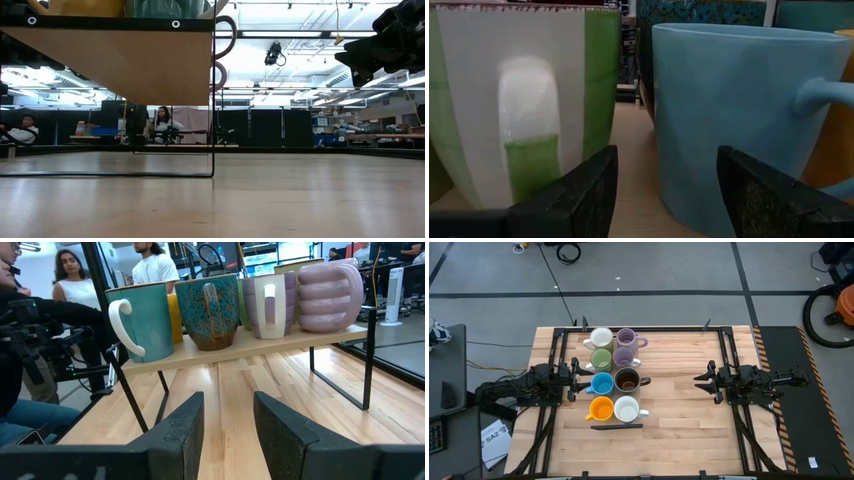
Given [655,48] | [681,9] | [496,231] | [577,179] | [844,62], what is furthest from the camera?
[681,9]

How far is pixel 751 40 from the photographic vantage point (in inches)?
3.61

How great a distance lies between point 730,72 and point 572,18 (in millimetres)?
57

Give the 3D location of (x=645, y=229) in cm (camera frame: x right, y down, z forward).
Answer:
(0.2, 5.6, 14.1)

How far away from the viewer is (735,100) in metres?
0.103

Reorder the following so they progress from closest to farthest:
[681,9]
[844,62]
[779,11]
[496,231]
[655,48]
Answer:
[496,231], [844,62], [655,48], [681,9], [779,11]

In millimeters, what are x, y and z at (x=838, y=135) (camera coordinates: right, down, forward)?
(108, 9, 149)

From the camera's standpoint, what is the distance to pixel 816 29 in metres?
0.192

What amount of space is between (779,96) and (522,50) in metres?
0.088

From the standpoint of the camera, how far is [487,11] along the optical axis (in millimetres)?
80

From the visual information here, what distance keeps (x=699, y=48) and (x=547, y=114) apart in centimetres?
5.9

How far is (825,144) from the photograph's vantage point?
0.522 ft

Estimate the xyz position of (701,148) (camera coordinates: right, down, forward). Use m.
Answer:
(0.026, 0.013, 0.119)

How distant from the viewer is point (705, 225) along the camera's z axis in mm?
138

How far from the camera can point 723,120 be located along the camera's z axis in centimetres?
10.8

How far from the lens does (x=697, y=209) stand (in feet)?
0.445

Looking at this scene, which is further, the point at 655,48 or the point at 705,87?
the point at 655,48

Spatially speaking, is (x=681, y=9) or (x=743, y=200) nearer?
(x=743, y=200)

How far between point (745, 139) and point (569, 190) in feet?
0.234

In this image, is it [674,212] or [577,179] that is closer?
[577,179]

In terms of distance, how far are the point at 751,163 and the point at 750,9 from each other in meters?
0.127

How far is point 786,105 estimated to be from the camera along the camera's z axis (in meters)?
0.099
